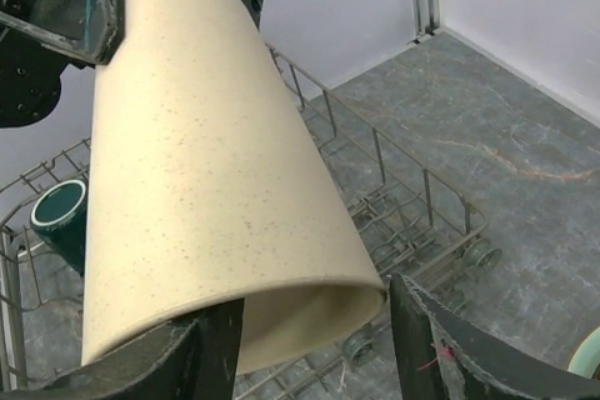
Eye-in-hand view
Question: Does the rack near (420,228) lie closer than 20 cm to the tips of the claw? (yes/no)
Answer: No

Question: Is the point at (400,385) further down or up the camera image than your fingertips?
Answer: Down

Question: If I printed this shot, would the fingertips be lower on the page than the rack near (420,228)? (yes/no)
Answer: Yes

